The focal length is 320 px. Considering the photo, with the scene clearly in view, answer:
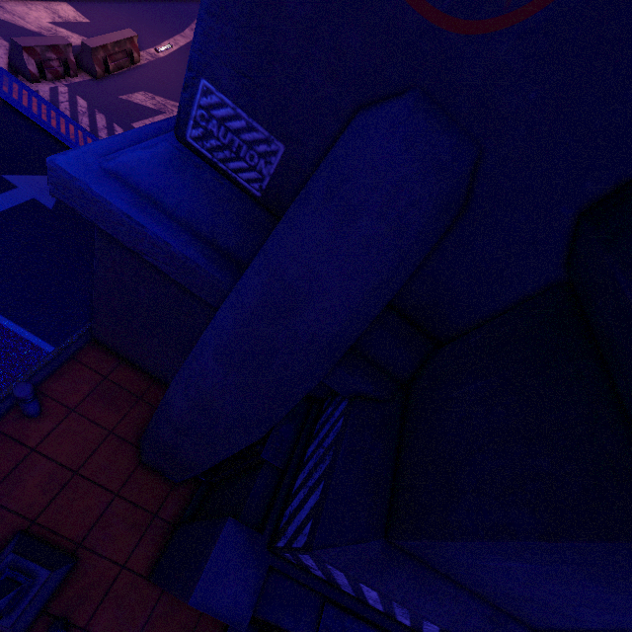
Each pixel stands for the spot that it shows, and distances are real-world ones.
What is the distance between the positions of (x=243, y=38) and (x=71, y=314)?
602 centimetres

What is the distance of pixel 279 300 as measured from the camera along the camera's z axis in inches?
103

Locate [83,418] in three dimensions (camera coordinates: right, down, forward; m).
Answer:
(-3.90, 1.72, 5.30)

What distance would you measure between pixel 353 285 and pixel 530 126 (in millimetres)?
1668

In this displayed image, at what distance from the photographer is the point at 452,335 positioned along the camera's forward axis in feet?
12.0

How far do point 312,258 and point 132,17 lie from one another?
56.3ft

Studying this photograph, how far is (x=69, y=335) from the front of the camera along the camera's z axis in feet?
19.6

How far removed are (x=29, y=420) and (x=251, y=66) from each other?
19.3ft

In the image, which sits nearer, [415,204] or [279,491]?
[415,204]

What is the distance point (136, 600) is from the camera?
4566 millimetres

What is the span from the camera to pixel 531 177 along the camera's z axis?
242 cm

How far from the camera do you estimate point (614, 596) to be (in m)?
1.89

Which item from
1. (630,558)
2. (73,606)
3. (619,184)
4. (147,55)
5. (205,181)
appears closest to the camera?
(630,558)

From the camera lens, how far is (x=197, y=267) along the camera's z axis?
326cm

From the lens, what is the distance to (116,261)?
162 inches

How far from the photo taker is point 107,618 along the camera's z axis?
14.2ft

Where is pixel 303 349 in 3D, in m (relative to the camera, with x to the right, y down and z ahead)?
(-0.11, 0.29, 2.74)

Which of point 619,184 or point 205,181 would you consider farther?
point 205,181

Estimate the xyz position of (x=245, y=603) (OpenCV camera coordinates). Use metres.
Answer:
(-0.68, 2.78, 3.05)

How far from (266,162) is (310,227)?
1068 mm

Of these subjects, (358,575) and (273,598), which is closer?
(358,575)

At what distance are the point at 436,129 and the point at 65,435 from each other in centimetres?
653

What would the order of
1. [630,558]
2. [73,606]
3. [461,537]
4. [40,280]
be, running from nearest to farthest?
[630,558] → [461,537] → [73,606] → [40,280]
